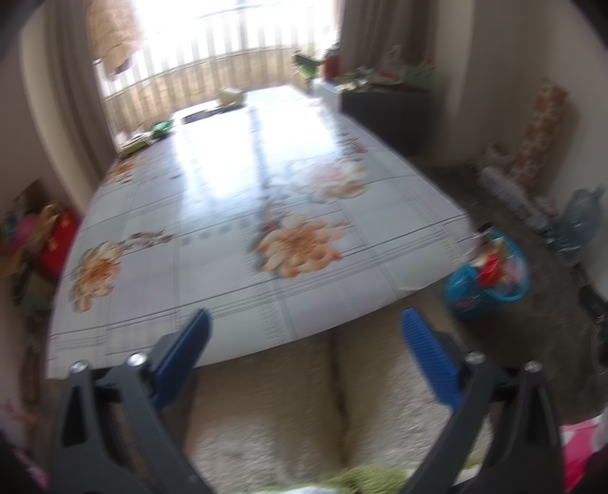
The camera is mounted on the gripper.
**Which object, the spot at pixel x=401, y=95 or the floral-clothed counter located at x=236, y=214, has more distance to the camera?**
That's the spot at pixel x=401, y=95.

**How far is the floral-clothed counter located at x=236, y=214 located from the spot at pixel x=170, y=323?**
Estimated: 0.149 m.

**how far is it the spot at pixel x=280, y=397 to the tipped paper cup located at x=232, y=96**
About 0.883 m apart.

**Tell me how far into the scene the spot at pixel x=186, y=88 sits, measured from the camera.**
Somewhere near 1.665 m.

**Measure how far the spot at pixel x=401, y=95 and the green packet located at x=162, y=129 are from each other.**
~1.040 m

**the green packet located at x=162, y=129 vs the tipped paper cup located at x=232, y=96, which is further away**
Farther: the tipped paper cup

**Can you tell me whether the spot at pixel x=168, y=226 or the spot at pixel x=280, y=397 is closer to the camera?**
The spot at pixel x=280, y=397 is in front.

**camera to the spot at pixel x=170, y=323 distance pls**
Around 0.191 m.

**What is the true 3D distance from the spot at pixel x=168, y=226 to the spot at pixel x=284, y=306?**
I'd say 0.192 m.

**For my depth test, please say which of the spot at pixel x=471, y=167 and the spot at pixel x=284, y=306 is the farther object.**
The spot at pixel x=471, y=167.

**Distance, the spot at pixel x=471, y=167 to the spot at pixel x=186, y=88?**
2.425 m or so.

